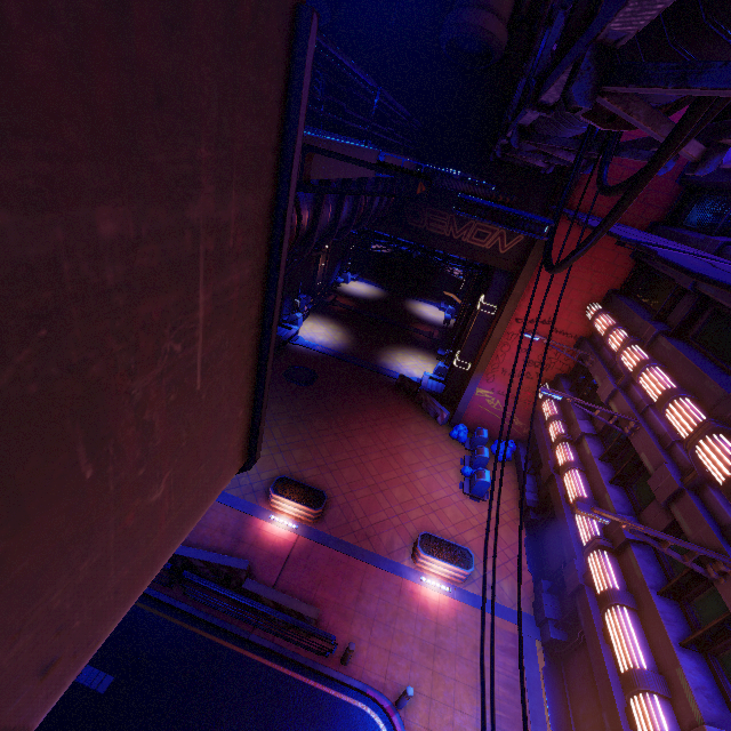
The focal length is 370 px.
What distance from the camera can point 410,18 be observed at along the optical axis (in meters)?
16.1

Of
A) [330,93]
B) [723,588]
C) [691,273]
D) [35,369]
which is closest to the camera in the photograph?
[35,369]

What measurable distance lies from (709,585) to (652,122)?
1050cm

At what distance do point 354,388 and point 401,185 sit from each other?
11.9 m

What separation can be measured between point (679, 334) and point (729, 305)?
243cm

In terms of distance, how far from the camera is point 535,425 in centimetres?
1983

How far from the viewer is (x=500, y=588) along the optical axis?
14141 millimetres

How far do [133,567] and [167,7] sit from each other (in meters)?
2.09

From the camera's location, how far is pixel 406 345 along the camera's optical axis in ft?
98.3

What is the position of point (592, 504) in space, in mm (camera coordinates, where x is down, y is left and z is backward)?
(4663, -7618, -12281)

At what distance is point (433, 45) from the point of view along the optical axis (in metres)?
16.3

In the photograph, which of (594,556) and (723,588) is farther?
(594,556)

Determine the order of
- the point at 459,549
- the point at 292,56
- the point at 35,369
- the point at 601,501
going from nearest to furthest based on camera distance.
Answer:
1. the point at 35,369
2. the point at 292,56
3. the point at 601,501
4. the point at 459,549

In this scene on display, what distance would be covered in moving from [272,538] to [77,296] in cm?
1453

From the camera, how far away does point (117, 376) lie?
1203 mm

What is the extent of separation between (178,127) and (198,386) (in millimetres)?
1047

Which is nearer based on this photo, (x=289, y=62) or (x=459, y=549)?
(x=289, y=62)

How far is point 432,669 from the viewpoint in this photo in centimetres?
1134

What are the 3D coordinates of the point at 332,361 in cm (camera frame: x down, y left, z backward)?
(-27, 224, -2512)

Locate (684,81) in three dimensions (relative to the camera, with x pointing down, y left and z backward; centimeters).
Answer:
(-170, -192, -220)

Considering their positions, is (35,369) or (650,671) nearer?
(35,369)

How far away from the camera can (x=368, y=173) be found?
9.55 metres

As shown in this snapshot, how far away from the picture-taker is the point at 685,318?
12.0 metres
